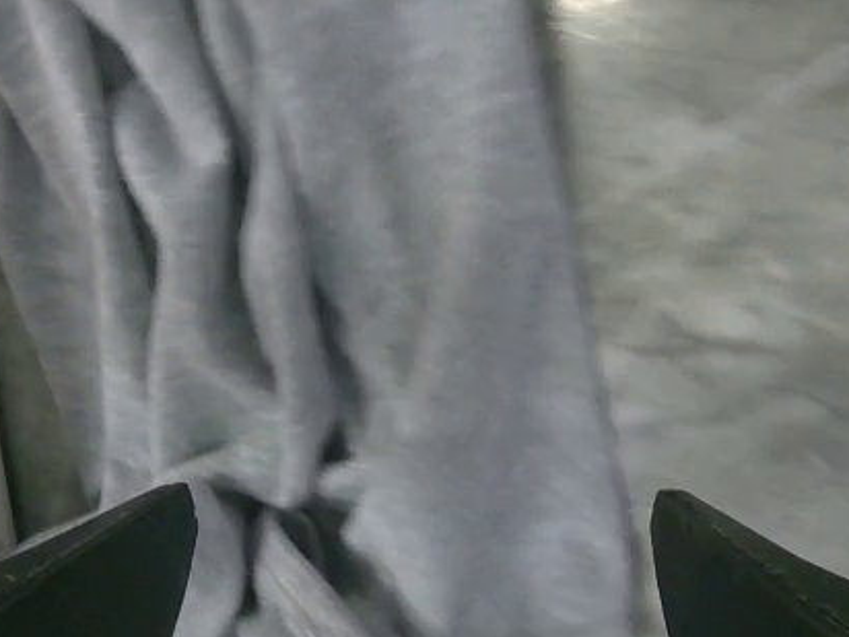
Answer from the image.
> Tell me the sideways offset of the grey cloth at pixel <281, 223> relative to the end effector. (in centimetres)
left: 3.3 cm
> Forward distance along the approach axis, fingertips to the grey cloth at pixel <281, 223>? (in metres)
0.068 m
